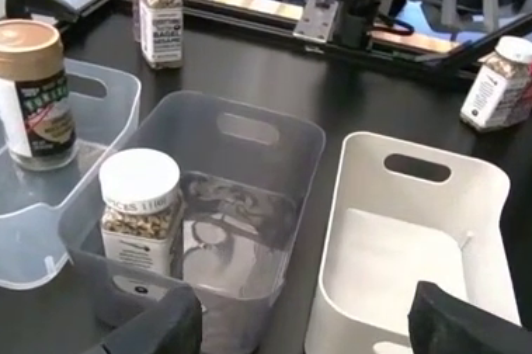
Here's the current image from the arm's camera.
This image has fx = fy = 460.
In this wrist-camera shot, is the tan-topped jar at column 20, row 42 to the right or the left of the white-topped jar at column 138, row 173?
left
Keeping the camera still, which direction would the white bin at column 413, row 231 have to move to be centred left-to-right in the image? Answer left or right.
left
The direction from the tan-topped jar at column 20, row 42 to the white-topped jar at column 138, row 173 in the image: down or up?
down
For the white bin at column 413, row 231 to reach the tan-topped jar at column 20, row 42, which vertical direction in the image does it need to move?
up
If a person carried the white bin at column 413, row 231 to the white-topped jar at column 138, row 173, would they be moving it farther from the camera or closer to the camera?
closer
